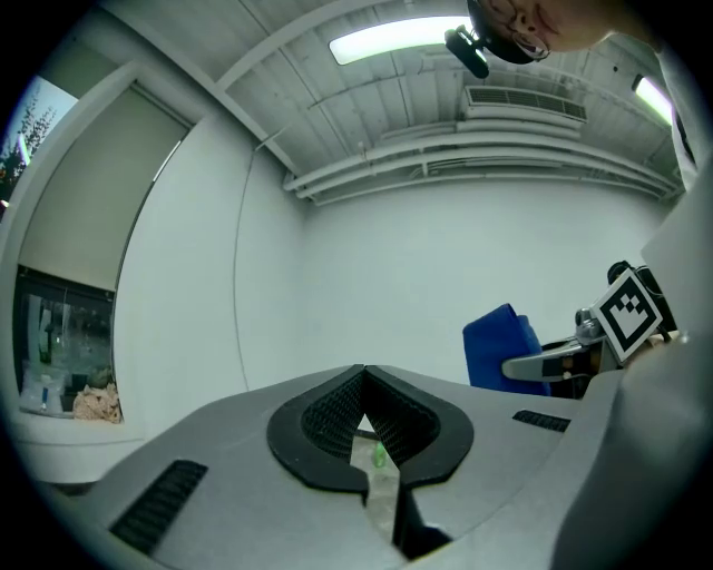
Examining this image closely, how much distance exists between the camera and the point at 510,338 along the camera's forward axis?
166 millimetres

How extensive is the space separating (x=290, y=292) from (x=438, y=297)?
5.087ft

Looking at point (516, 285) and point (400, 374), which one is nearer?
point (400, 374)

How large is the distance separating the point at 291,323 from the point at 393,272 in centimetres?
126.4

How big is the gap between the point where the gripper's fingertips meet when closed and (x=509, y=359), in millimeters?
201

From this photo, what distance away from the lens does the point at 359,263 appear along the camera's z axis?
68.21 inches

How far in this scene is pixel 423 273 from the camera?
1463mm

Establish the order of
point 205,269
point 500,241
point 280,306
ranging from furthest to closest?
point 280,306, point 500,241, point 205,269

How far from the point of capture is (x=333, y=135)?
1430mm

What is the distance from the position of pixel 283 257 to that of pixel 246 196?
2.435 ft

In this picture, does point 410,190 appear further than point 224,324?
Yes

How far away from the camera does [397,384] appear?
8.0cm

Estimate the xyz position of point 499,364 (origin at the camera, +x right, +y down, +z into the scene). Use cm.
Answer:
(18.8, 10.7, 17.4)

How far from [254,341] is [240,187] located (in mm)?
1417

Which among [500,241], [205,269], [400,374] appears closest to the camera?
[400,374]

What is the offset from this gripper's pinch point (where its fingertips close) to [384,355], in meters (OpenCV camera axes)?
(0.223, 0.582, 1.315)

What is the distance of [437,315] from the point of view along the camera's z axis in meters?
1.341

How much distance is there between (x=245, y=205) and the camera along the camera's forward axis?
1.302 meters

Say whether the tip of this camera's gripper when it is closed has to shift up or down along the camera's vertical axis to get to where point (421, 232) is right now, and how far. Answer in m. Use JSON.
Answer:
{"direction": "up", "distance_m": 0.571}

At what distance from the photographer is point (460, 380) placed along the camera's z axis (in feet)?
3.752

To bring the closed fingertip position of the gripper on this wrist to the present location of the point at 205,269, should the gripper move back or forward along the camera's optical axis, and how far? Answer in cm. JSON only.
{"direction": "forward", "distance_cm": 86.9}

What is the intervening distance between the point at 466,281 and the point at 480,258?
0.251 m

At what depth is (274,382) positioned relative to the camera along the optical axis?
57.47 inches

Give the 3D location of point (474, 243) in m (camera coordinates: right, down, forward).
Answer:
(1.049, -0.380, 1.342)

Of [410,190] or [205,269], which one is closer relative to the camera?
[205,269]

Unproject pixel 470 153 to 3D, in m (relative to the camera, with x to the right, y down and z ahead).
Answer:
(1.013, -1.198, 1.127)

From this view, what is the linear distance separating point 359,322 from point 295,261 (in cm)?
109.0
